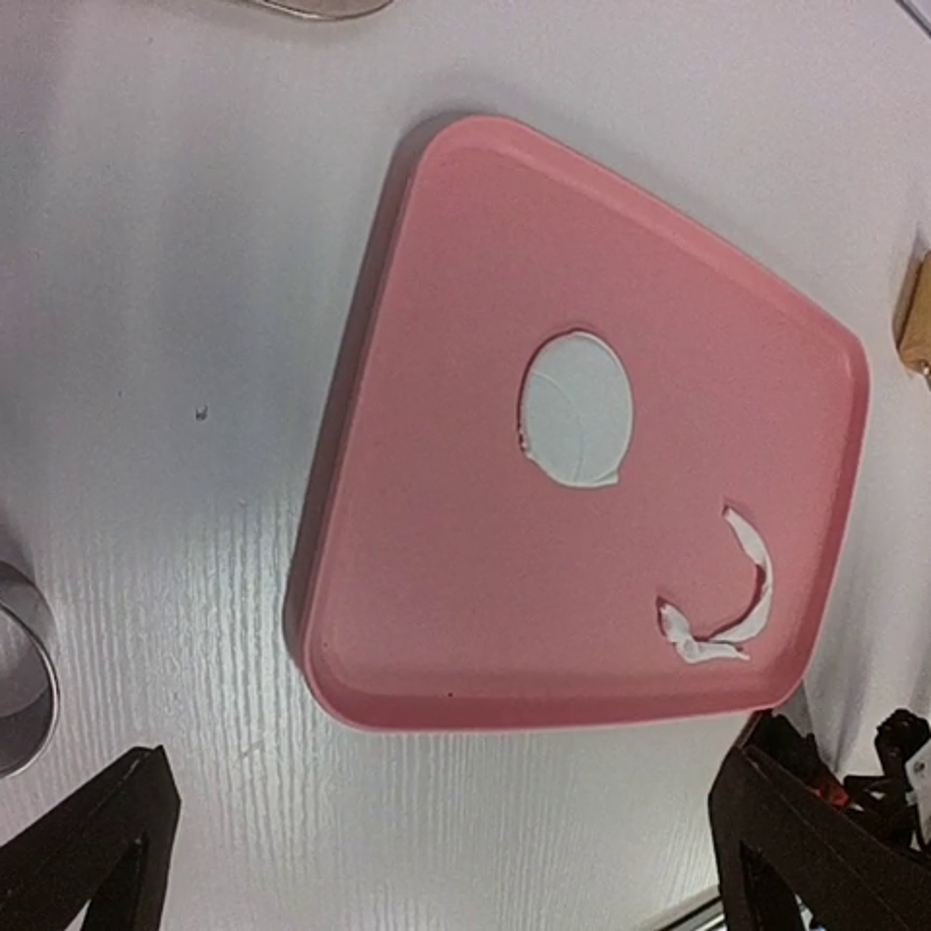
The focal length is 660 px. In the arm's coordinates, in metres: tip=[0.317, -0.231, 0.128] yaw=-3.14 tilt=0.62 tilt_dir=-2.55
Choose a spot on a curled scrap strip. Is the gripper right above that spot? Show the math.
Curled scrap strip: at (755, 615)
Where the gripper would land: (252, 576)
Offset right in the image ≈ 0.255 m
Offset up in the image ≈ -0.063 m
Image right, in the arm's axes = (cos(yaw), sin(yaw)) = (cos(-3.14), sin(-3.14)) = (-1.000, -0.002)
Image up, in the arm's axes = (-sin(yaw), cos(yaw)) = (0.002, -1.000)
Move = offset right × image right + offset up × image up = 0.255 × (-1.000, -0.002) + (-0.063) × (0.002, -1.000) = (-0.255, 0.062) m
New position = tip + move = (0.317, -0.231) + (-0.255, 0.062) = (0.062, -0.169) m
Distance to move = √((-0.255)² + 0.062²) = 0.262 m
Lined up (within 0.02 m)? 0.262 ≥ 0.02, so no
